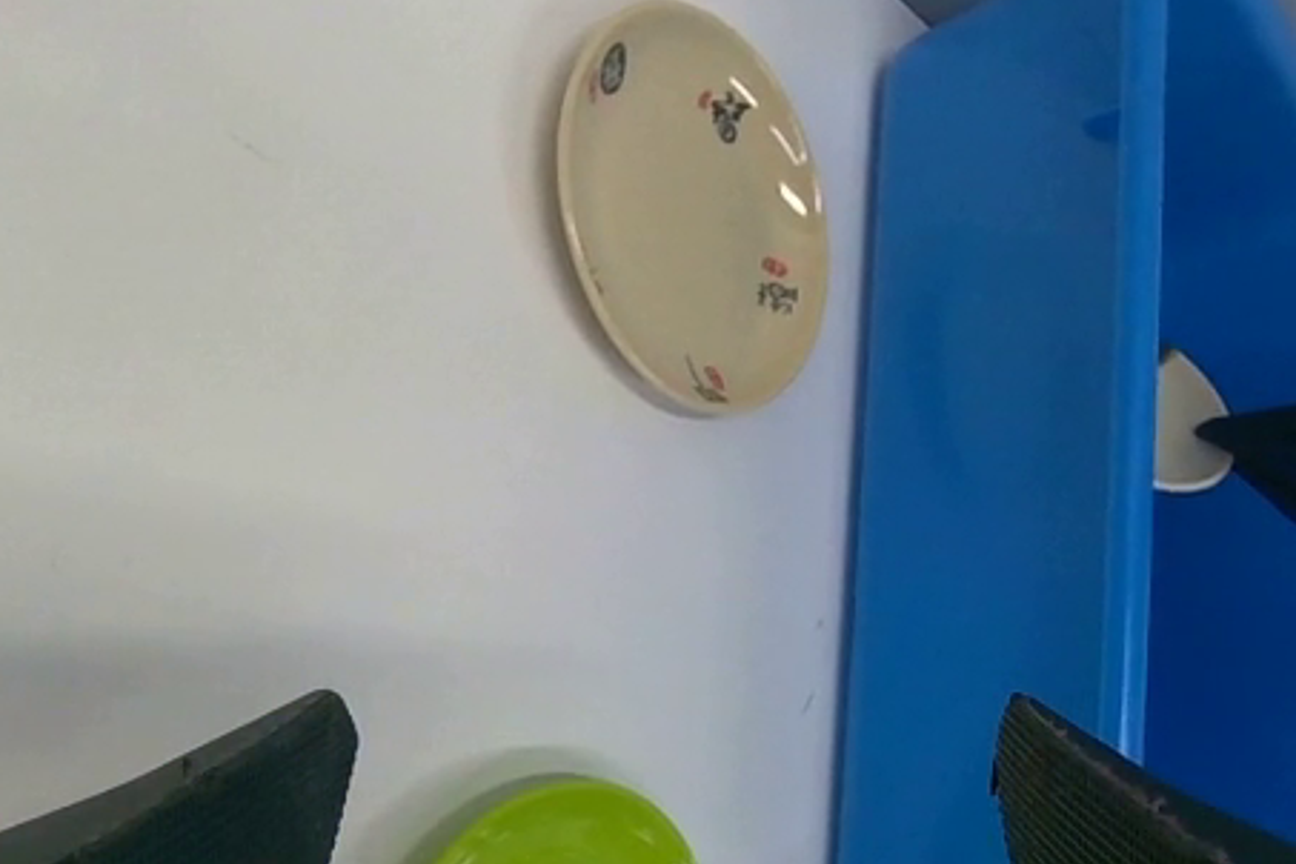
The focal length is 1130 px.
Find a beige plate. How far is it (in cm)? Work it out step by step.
Location: (690, 190)
Opposite edges: (647, 5), (737, 410)
Size in pixels = √((737 − 647)² + (410 − 5)²) = 415 px
Actual size ≈ 14.8 cm
Distance from the camera = focal length × actual size ÷ size in pixels = 1130 × 14.8 ÷ 415 = 40.3 cm
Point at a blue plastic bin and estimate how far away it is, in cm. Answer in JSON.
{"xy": [1117, 170], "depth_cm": 42.5}
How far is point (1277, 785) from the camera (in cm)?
68.4
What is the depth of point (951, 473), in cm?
47.3
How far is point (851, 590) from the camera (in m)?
0.521
